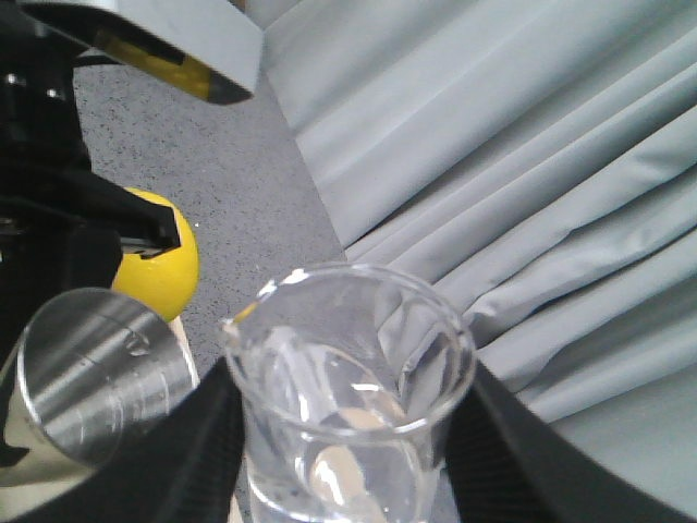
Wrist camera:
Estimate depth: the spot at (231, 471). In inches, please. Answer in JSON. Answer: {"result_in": 2.8}
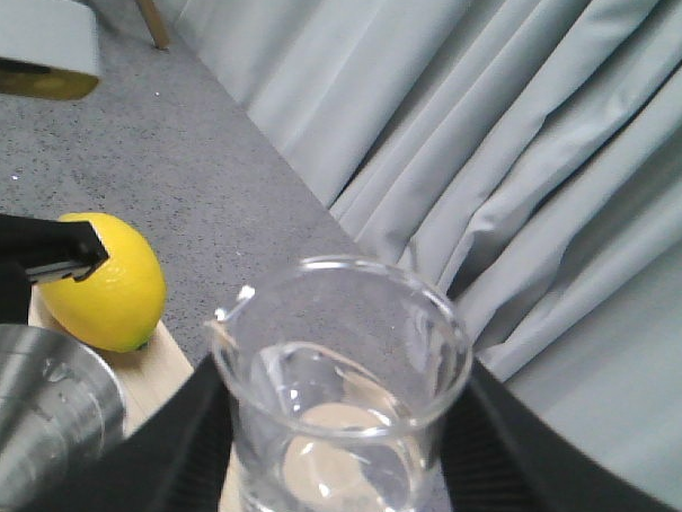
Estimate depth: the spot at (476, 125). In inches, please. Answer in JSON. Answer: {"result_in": 22.7}
